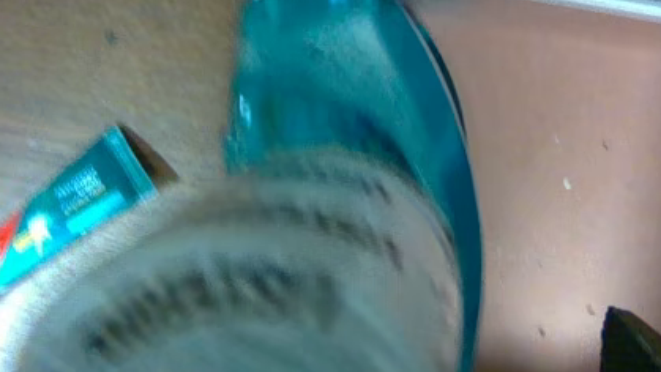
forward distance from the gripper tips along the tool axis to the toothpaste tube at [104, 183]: 11.7 cm.
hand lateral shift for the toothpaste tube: Left by 12.4 cm.
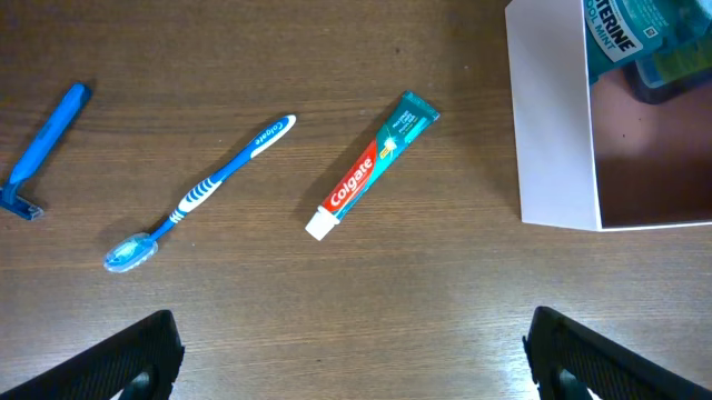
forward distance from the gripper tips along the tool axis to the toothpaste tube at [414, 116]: 22.9 cm.
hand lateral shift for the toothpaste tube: Right by 4.8 cm.
